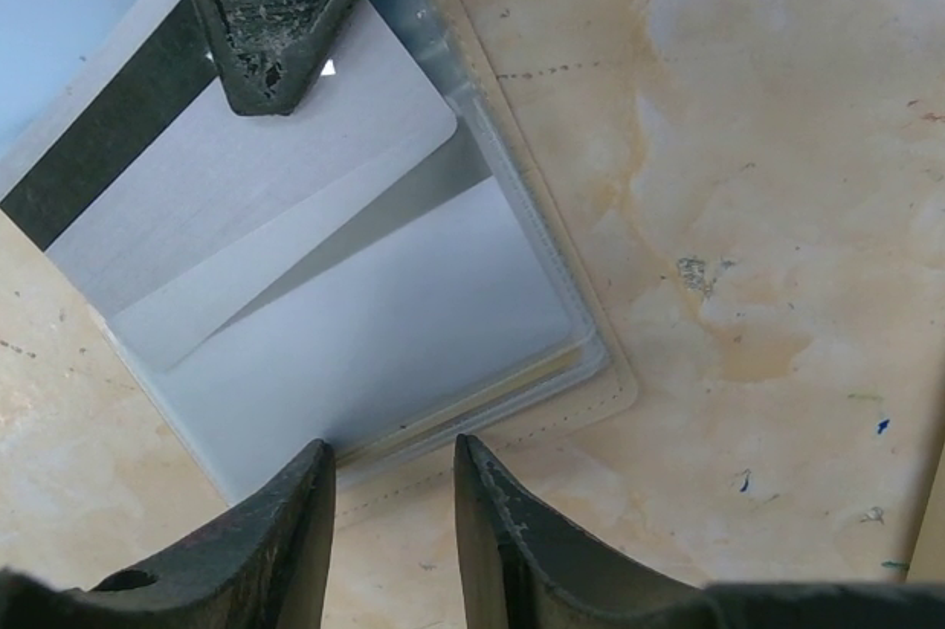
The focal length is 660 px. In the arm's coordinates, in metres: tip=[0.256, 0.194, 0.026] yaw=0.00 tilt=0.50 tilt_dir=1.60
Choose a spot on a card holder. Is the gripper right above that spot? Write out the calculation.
Card holder: at (405, 338)
Spot straight below the gripper: (394, 441)
Gap right in the image ≈ 0.003 m
Gap up in the image ≈ 0.025 m
Image right, in the arm's axes = (cos(yaw), sin(yaw)) = (cos(0.00), sin(0.00)) = (1.000, 0.000)
Image up, in the arm's axes = (-sin(yaw), cos(yaw)) = (0.000, 1.000)
Move = gap right * image right + gap up * image up = 0.003 * (1.000, 0.000) + 0.025 * (0.000, 1.000) = (0.003, 0.025) m
Goal = tip + move = (0.256, 0.194) + (0.003, 0.025) = (0.259, 0.219) m
Length of the move = sqrt(0.003^2 + 0.025^2) = 0.025 m
Lined up (within 0.02 m)? 0.025 >= 0.02, so no
